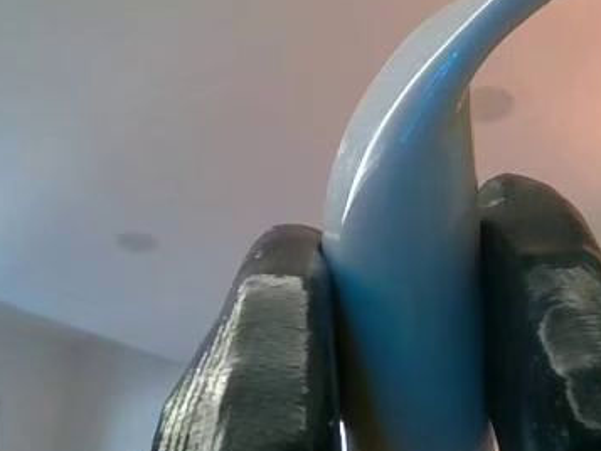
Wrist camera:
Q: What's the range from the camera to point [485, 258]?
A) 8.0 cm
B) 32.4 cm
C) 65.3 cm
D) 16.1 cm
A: A)
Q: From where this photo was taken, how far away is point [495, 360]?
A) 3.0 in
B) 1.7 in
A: A)
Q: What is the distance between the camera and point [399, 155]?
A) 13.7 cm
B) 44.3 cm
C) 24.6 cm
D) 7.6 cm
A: D)
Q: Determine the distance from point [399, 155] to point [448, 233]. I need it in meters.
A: 0.011 m.
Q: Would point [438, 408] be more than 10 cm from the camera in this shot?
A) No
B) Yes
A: A)
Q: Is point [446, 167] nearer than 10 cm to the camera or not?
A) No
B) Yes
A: B)
